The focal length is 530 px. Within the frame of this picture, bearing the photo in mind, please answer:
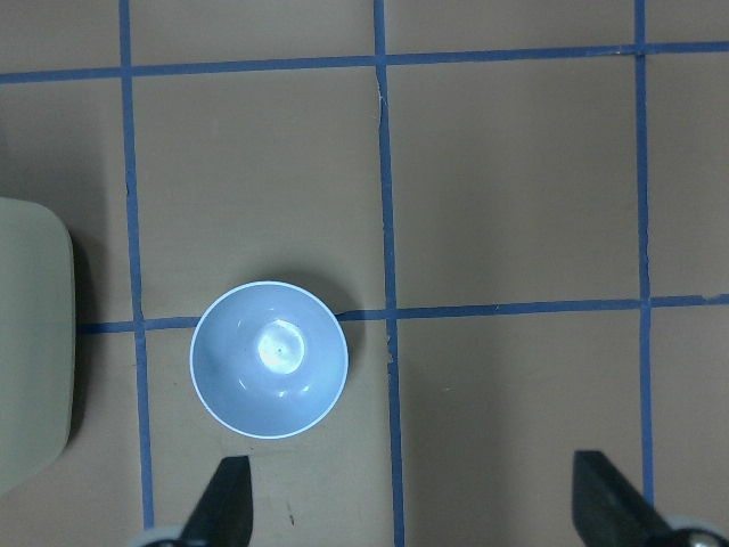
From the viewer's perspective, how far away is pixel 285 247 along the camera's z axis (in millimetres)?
510

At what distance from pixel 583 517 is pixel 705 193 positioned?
0.472 m

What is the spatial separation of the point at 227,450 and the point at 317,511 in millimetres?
105

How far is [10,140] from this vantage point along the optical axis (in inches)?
19.99

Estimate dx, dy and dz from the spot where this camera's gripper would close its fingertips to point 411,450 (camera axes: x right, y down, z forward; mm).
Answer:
(30, 112, 351)

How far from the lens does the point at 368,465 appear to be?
512 mm

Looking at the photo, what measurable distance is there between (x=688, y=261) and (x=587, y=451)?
1.448 feet

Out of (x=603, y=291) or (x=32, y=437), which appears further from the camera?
(x=603, y=291)

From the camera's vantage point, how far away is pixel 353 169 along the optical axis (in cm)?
50.6

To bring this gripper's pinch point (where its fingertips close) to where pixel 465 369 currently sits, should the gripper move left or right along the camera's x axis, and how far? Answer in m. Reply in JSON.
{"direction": "right", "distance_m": 0.082}

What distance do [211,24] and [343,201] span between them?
211 millimetres

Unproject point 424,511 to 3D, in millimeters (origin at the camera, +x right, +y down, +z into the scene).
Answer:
(55, 228, 511)

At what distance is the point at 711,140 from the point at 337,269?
14.83 inches

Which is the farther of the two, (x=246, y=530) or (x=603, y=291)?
(x=603, y=291)

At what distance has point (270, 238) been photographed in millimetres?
510

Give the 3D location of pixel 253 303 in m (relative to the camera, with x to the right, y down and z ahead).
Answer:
(-0.105, 0.026, 0.488)

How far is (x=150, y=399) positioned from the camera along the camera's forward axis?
51.4cm

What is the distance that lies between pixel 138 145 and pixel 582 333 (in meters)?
0.462

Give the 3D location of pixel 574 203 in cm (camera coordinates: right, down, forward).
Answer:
(19.7, -6.9, 50.4)

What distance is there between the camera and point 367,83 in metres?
0.504

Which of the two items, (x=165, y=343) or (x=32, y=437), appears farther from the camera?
(x=165, y=343)

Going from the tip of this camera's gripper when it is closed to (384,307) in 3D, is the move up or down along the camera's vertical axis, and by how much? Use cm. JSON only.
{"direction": "up", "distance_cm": 2.7}

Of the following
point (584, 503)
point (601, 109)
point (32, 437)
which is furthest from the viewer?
point (601, 109)

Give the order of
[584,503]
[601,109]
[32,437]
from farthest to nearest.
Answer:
1. [601,109]
2. [32,437]
3. [584,503]

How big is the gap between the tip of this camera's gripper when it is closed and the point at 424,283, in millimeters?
354

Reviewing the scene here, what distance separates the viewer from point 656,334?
504mm

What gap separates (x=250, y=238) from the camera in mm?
510
